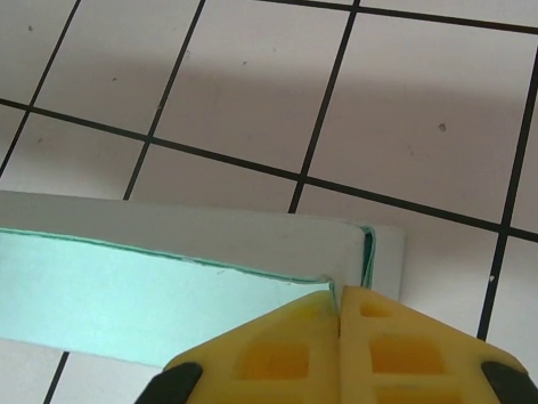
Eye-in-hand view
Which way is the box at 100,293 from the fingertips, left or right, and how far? Left: 6.5 cm
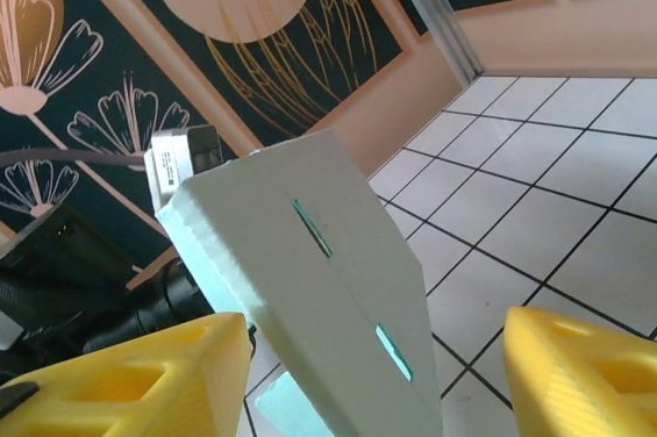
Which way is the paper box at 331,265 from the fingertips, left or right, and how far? Left: 1.4 cm
